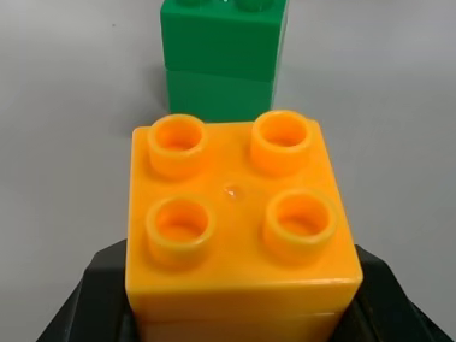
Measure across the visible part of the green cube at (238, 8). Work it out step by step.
Physical size ≈ 3.1 cm
Opposite edges: (165, 0), (285, 14)
Size in the image = √((285 - 165)² + (14 - 0)²) = 121 px
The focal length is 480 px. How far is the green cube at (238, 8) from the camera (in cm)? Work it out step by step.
Distance = focal length · physical size / size in the image = 480 · 3.1 / 121 = 12.3 cm
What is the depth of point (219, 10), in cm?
11.9
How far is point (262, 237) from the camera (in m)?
0.070
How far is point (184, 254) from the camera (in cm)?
6.5
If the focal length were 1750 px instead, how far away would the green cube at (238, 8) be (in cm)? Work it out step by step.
Distance = focal length · physical size / size in the image = 1750 · 3.1 / 121 = 44.8 cm
